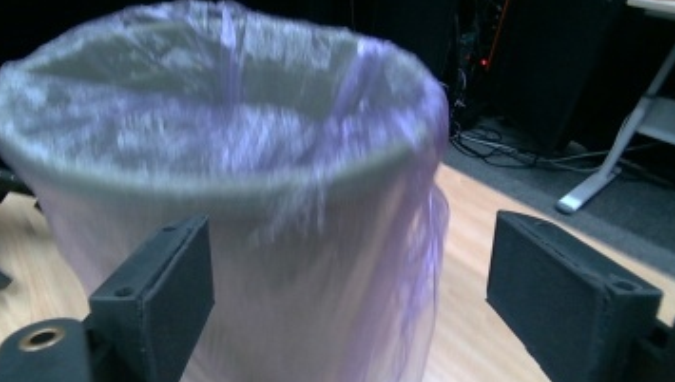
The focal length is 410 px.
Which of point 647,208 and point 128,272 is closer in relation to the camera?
point 128,272

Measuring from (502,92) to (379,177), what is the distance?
2.043 metres

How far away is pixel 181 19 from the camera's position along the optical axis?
24.4cm

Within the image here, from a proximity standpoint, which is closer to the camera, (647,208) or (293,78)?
(293,78)

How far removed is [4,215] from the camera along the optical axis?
395mm

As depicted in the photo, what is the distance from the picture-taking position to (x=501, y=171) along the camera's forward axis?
1.828 meters

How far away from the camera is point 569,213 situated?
1612 mm

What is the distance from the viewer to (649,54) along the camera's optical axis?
156.4cm

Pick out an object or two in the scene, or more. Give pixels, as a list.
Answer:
- bagged bin (227,225)

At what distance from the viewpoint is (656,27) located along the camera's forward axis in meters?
1.502

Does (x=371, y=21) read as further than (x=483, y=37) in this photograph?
No

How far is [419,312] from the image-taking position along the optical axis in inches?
13.67

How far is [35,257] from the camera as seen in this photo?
0.354m

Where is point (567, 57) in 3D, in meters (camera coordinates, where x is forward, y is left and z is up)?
(1.585, -0.847, 0.490)

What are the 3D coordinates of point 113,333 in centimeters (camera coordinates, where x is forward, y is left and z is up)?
(6.3, 3.6, -2.3)

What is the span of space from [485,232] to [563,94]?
56.23 inches

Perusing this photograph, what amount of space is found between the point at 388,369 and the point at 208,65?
245 mm

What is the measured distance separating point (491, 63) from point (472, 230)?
180.1cm
